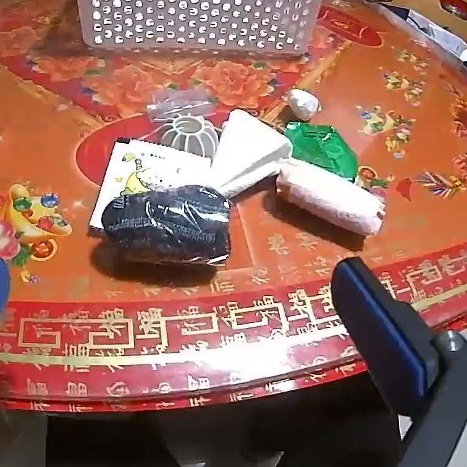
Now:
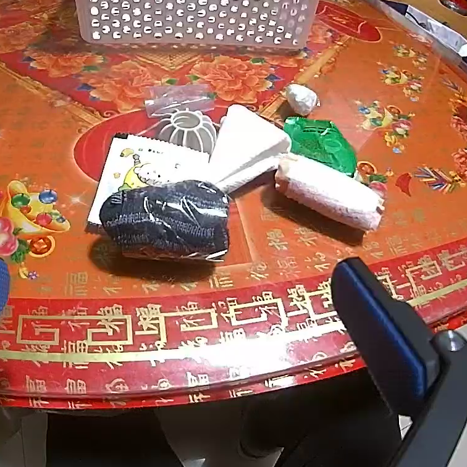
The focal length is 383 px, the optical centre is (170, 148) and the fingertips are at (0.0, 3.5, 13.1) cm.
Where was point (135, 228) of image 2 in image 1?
[137, 233]
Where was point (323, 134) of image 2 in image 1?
[324, 140]
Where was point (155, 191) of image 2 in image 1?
[157, 195]
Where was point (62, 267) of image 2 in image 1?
[63, 270]
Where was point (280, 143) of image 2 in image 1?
[281, 148]
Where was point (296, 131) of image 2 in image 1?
[297, 136]
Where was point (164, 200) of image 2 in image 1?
[165, 205]
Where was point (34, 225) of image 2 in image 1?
[36, 228]
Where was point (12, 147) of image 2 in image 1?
[14, 151]
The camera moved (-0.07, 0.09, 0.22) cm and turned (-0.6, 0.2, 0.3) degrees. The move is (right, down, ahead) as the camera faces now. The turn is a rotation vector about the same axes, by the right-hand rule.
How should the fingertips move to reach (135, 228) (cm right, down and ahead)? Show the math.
In image 1: (137, 233)
Lens distortion: small
Without the rotation = (137, 233) rotated by (0.6, -0.2, -0.3) degrees = (136, 229)
Shift in x = 136 - 135 = 1 px, too small to triangulate
Depth ≈ 19.6 cm
Right of the camera = (x - centre x) · depth / focal length = (135 - 170) · 19.6 / 383 = -1.8 cm
Down from the camera = (y - centre y) · depth / focal length = (228 - 148) · 19.6 / 383 = 4.1 cm
From the fingertips = (right, down, depth) - fingertips = (-1.8, 4.1, 19.6) - (0.0, 3.5, 13.1) = (-1.8, 0.6, 6.5) cm
Would the fingertips close on that exact spot? no
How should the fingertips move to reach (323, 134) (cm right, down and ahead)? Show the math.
In image 1: (324, 140)
Lens distortion: small
Without the rotation = (324, 140) rotated by (0.6, -0.2, -0.3) degrees = (322, 135)
Shift in x = 322 - 323 = -1 px, too small to triangulate
Depth ≈ 29.4 cm
Right of the camera ≈ 12.5 cm
Down from the camera ≈ -1.1 cm
From the fingertips = (right, down, depth) - fingertips = (12.5, -1.1, 29.4) - (0.0, 3.5, 13.1) = (12.5, -4.6, 16.3) cm
Would the fingertips close on that exact spot? no
